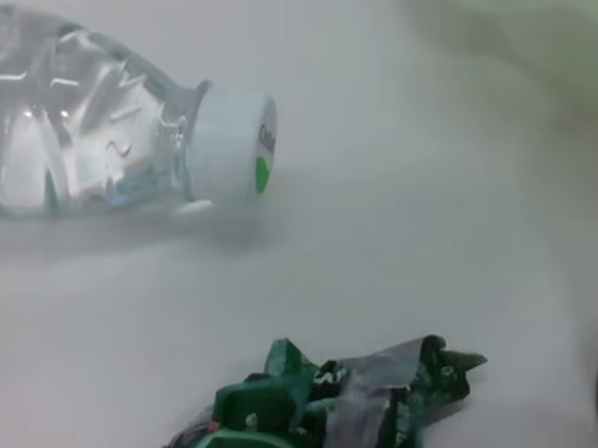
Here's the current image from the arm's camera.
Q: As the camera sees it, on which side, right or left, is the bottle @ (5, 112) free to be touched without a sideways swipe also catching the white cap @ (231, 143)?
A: Left
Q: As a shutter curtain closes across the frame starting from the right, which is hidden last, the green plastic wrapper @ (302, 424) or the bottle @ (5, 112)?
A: The bottle
